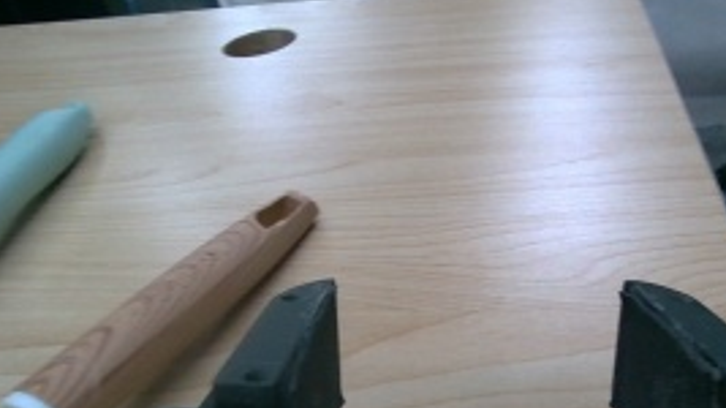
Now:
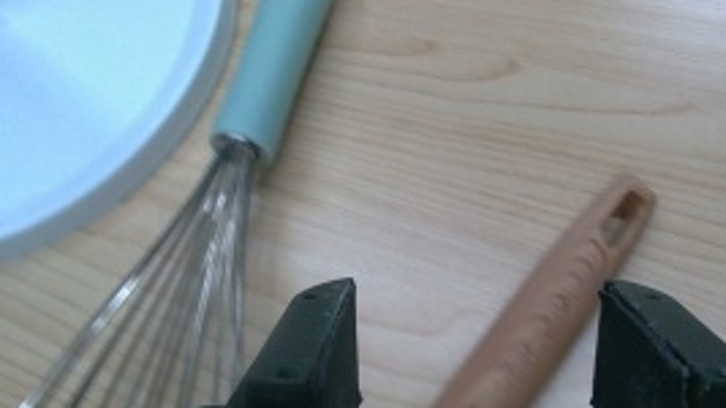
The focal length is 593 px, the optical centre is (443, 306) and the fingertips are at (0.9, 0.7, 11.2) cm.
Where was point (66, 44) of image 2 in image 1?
out of view
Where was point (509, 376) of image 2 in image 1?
[148, 304]
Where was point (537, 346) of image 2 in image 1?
[181, 284]
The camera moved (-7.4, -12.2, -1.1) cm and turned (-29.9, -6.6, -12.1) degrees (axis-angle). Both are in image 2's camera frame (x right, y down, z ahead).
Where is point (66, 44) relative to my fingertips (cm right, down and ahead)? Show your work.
In image 1: out of view, so can't triangulate
Depth by eye ≈ 23.3 cm
Right of the camera ≈ -15.0 cm
Down from the camera ≈ -10.4 cm
From the fingertips = (right, down, depth) - fingertips = (-15.0, -10.4, 23.3) - (0.9, 0.7, 11.2) = (-15.9, -11.1, 12.1) cm
Would closing now pinch that exact spot? no
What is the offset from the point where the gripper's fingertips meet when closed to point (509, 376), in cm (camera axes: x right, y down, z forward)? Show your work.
In image 1: (148, 304)
Lens distortion: small
Corrected for the turn = (148, 304) rotated by (29.9, 6.6, 12.1) degrees = (229, -94)
Shift in y = -94 - 376 = -470 px
Pixels from centre = -94 - 306 = -400 px
Depth = (focal length · move down - pixels from centre · move ahead) / shift = (593 · (-12.2) - (-400) · (-1.1)) / (-470) = (-7234.6 - 440) / (-470) = -7674.6 / (-470) = 16.3 cm
Right of the camera = (x - centre x) · depth / focal length = (509 - 443) · 16.3 / 593 = 1.8 cm
Down from the camera = (y - centre y) · depth / focal length = (376 - 306) · 16.3 / 593 = 1.9 cm
From the fingertips = (right, down, depth) - fingertips = (1.8, 1.9, 16.3) - (0.9, 0.7, 11.2) = (0.9, 1.2, 5.1) cm
Would closing now pinch that exact spot? no
